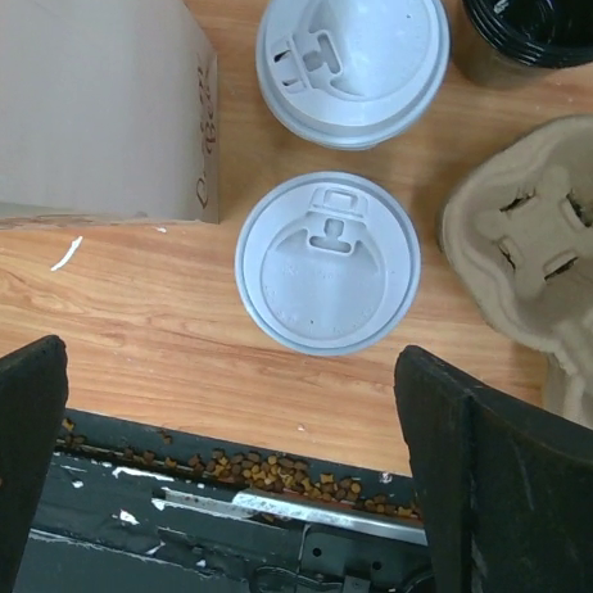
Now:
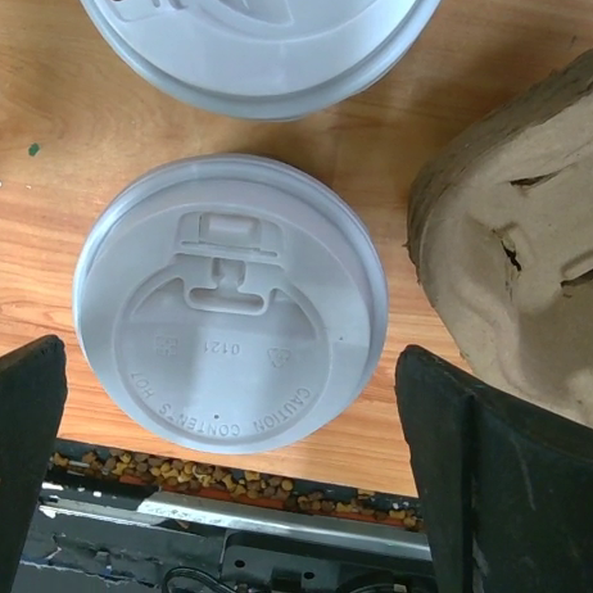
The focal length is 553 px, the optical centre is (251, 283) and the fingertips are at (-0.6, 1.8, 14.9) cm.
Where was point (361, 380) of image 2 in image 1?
[401, 305]
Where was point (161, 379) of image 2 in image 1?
[282, 291]
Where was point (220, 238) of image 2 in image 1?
[334, 204]
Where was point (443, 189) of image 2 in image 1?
[452, 197]
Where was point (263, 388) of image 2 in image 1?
[343, 304]
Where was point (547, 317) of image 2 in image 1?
[538, 299]
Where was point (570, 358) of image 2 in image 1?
[553, 316]
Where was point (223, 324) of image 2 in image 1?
[325, 259]
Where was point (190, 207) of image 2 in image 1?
[319, 185]
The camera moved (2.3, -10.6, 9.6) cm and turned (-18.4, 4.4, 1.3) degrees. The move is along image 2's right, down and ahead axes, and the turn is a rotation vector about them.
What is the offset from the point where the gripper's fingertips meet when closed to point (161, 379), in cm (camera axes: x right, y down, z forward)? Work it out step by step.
Same point in image 1: (282, 291)
Lens distortion: small
Without the rotation = (282, 291) rotated by (18.4, -4.4, -1.3) degrees = (238, 108)
Disparity in y = 108 - 379 = -271 px
Pixels from centre = 108 - 283 = -175 px
Depth = (focal length × move down - pixels from centre × move ahead) / disparity = (553 × (-10.6) - (-175) × 9.6) / (-271) = (-5861.8 - (-1680)) / (-271) = -4181.8 / (-271) = 15.4 cm
Right of the camera = (x - centre x) × depth / focal length = (161 - 251) × 15.4 / 553 = -2.5 cm
Down from the camera = (y - centre y) × depth / focal length = (379 - 283) × 15.4 / 553 = 2.7 cm
From the fingertips = (right, down, depth) - fingertips = (-2.5, 2.7, 15.4) - (-0.6, 1.8, 14.9) = (-1.9, 0.9, 0.5) cm
Would the fingertips close on that exact spot? yes
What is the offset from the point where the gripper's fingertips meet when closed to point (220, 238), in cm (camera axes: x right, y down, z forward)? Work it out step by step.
Same point in image 1: (334, 204)
Lens distortion: small
Without the rotation = (334, 204) rotated by (18.4, -4.4, -1.3) degrees = (293, 7)
Disparity in y = 7 - 238 = -231 px
Pixels from centre = 7 - 283 = -276 px
Depth = (focal length × move down - pixels from centre × move ahead) / disparity = (553 × (-10.6) - (-276) × 9.6) / (-231) = (-5861.8 - (-2649.6)) / (-231) = -3212.2 / (-231) = 13.9 cm
Right of the camera = (x - centre x) × depth / focal length = (220 - 251) × 13.9 / 553 = -0.8 cm
Down from the camera = (y - centre y) × depth / focal length = (238 - 283) × 13.9 / 553 = -1.1 cm
From the fingertips = (right, down, depth) - fingertips = (-0.8, -1.1, 13.9) - (-0.6, 1.8, 14.9) = (-0.2, -2.9, -1.0) cm
Would the fingertips close on that exact spot? no
